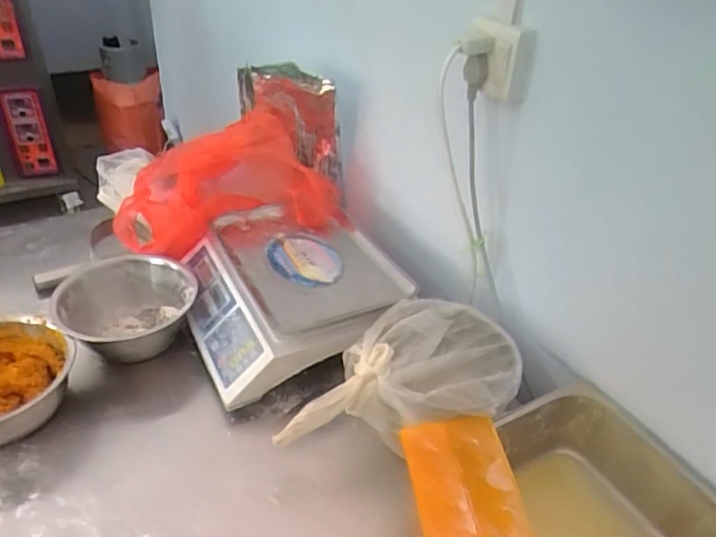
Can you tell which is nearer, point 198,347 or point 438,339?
point 438,339

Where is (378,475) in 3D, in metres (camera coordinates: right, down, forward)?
(0.027, 0.263, 0.739)

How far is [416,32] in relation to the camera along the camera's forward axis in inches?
37.32

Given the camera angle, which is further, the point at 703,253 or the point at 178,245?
the point at 178,245

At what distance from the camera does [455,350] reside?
30.05 inches

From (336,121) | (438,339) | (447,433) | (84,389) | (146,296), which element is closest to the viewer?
(447,433)

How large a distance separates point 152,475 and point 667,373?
0.727 metres

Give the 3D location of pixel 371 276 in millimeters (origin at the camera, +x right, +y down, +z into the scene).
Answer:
(21, 13, 902)

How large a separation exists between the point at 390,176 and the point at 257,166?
243mm

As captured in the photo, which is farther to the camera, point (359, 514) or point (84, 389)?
point (84, 389)

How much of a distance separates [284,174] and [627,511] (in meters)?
0.728

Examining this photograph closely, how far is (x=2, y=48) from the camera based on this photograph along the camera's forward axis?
240.7 cm

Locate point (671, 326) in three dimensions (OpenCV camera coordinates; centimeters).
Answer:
(45.5, 8.4, 84.8)

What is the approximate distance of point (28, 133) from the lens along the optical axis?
8.325ft

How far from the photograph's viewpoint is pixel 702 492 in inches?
24.26

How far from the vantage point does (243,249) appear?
0.991 m

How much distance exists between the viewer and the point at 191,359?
91.3cm

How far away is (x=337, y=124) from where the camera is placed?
1.086m

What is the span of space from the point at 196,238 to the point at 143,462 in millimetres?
399

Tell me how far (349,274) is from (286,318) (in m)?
0.129

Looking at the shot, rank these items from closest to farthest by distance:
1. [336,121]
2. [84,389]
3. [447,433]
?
[447,433]
[84,389]
[336,121]

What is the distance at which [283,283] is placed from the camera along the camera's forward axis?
897mm

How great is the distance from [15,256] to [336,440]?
0.765 meters
